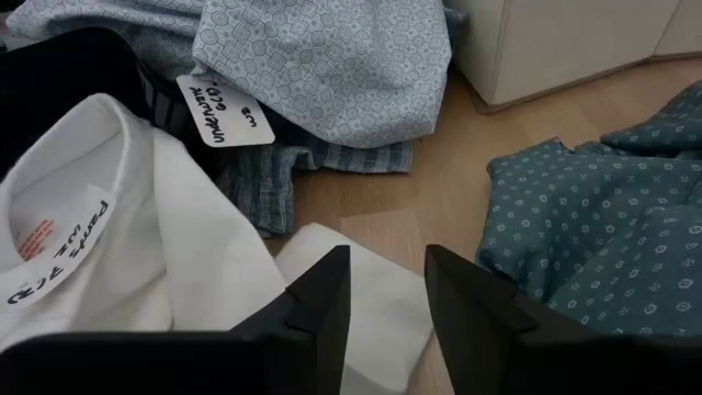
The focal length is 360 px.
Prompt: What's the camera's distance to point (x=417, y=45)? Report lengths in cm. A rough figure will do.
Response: Estimated at 20 cm.

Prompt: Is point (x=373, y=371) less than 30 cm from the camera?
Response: yep

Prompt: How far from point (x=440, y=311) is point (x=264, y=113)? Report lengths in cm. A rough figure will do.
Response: It's about 15 cm.

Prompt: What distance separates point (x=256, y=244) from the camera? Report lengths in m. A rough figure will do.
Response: The camera is 0.15 m from point (x=256, y=244).

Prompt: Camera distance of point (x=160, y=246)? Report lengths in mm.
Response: Approximately 153 mm.

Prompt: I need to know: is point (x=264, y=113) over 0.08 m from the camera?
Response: yep

